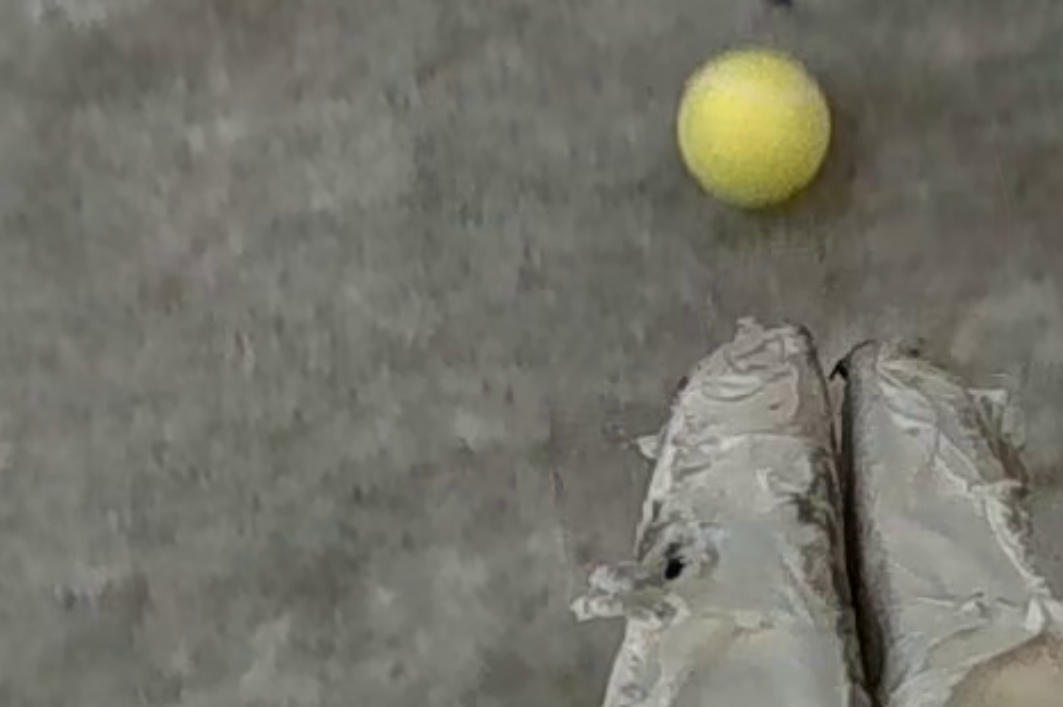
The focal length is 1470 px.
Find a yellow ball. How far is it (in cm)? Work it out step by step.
Pixel: (753, 110)
Opposite edges: (753, 49), (753, 206)
Size in pixels = 206 - 49 = 157 px
Physical size ≈ 6.7 cm
Depth = focal length * physical size / size in pixels = 1470 * 6.7 / 157 = 62.7 cm
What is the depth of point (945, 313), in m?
0.659
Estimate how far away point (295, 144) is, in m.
0.701
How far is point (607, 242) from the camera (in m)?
0.678
